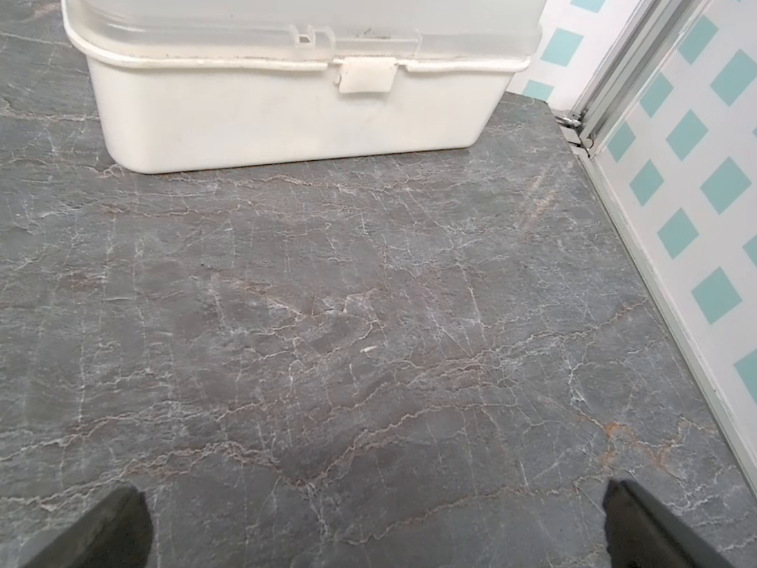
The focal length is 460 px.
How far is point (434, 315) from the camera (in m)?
0.248
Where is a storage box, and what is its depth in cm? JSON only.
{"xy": [306, 6], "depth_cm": 21.7}
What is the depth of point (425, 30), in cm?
25.6
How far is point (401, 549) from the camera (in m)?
0.172
